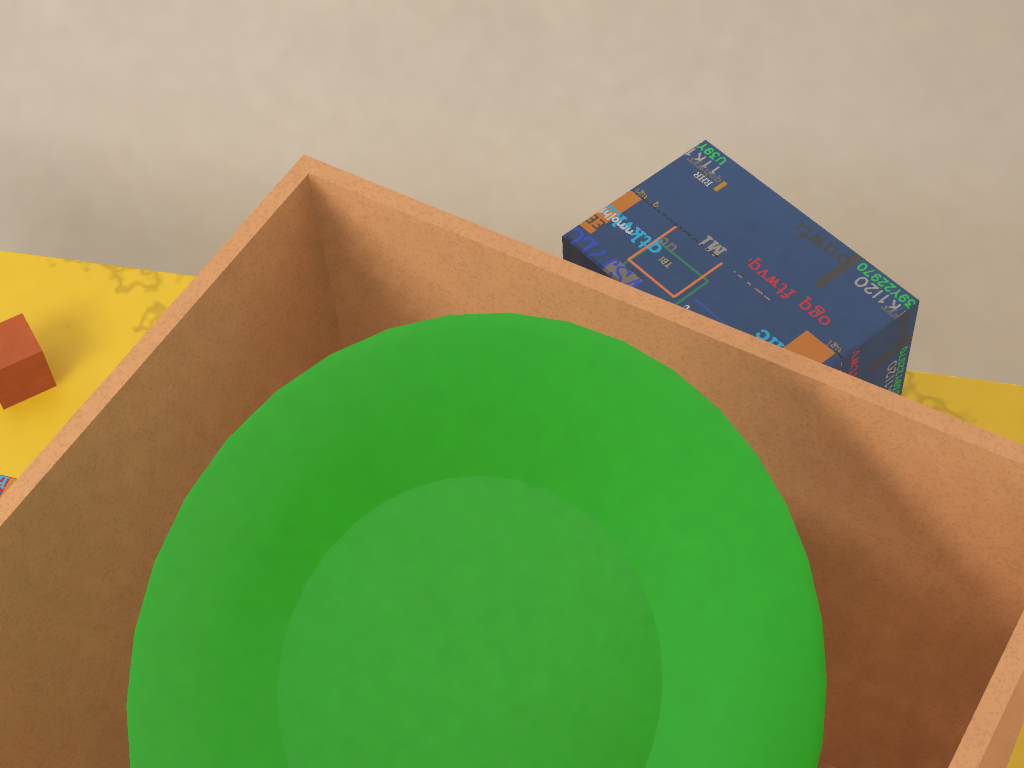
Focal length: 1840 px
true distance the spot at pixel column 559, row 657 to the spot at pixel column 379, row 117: 21.5 inches
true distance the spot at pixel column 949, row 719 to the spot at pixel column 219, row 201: 23.6 inches
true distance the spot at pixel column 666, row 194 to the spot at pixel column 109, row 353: 12.1 inches
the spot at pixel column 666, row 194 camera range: 24.3 inches
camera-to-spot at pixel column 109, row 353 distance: 32.1 inches
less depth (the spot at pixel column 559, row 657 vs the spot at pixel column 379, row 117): the spot at pixel column 559, row 657
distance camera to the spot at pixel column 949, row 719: 23.9 inches
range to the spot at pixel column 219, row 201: 42.1 inches
